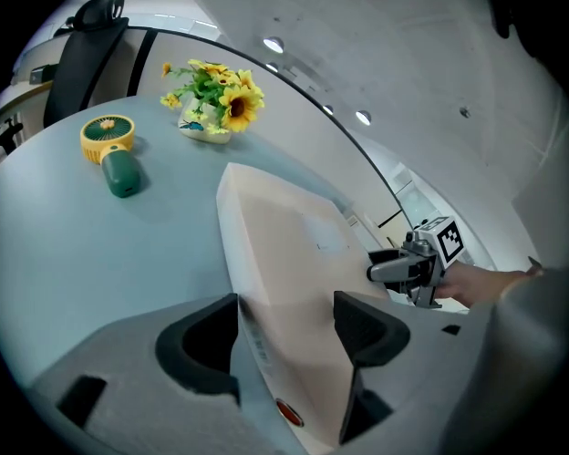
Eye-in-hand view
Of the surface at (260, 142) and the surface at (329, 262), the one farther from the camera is the surface at (260, 142).
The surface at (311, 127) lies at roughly 50.1 cm from the camera.
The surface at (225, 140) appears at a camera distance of 27.9 cm.
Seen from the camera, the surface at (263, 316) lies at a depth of 7.1 cm.
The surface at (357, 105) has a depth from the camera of 423.1 cm.
